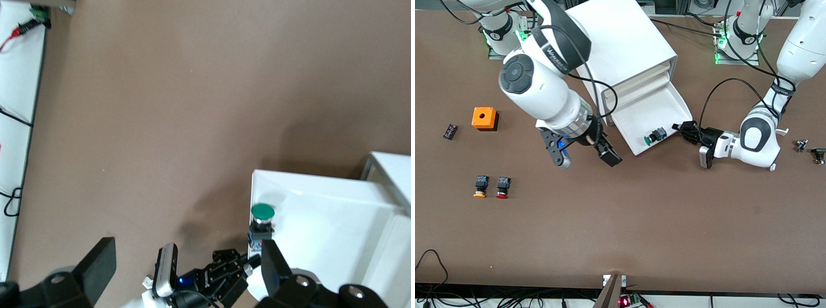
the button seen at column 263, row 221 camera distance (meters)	0.398
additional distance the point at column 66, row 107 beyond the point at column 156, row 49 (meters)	0.103
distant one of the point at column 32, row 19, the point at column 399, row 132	point at column 32, row 19
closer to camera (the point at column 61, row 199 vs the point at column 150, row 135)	point at column 150, row 135
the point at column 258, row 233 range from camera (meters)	0.407
